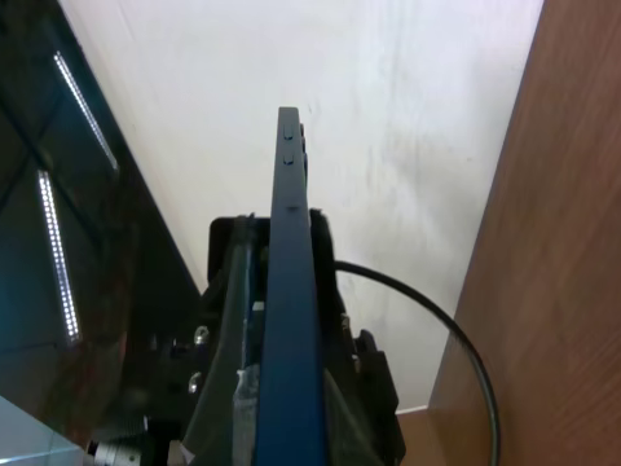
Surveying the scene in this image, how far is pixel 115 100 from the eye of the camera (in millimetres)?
366

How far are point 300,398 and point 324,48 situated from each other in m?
0.34

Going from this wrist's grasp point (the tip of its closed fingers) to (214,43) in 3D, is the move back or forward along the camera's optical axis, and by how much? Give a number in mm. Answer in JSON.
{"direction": "forward", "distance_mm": 249}

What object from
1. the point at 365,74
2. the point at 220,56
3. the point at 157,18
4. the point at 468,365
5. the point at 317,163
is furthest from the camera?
the point at 468,365

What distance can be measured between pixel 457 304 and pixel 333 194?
13.42 inches

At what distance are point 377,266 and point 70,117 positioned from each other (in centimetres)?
40.8

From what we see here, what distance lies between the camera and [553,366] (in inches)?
17.56

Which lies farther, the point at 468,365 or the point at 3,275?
the point at 468,365

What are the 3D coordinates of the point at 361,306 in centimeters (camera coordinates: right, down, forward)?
(8.0, 11.4, 66.1)

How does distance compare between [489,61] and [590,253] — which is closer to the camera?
[590,253]

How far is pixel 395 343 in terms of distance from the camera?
2.501 feet

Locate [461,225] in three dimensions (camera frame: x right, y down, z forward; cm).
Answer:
(19.7, -0.9, 55.6)

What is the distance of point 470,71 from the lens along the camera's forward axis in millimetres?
396

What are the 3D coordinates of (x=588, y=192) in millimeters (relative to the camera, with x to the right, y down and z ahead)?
(229, -34, 350)

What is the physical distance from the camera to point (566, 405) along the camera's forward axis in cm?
43.3

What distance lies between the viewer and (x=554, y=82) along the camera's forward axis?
369 millimetres

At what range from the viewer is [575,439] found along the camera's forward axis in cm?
42.7

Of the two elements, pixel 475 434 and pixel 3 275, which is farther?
pixel 475 434

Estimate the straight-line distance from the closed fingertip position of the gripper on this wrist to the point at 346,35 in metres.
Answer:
0.33

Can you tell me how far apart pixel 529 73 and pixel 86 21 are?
1.283ft

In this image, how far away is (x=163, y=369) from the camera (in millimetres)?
181

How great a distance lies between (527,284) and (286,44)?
14.14 inches

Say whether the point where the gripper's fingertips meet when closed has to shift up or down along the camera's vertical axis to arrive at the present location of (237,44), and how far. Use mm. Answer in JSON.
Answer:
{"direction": "up", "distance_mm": 192}

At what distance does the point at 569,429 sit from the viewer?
17.02 inches

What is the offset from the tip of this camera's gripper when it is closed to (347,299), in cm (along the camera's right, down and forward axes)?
(5.9, 6.7, 54.9)

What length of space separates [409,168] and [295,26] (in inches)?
8.01

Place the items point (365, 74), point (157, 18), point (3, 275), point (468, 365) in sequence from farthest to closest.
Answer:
point (468, 365), point (3, 275), point (365, 74), point (157, 18)
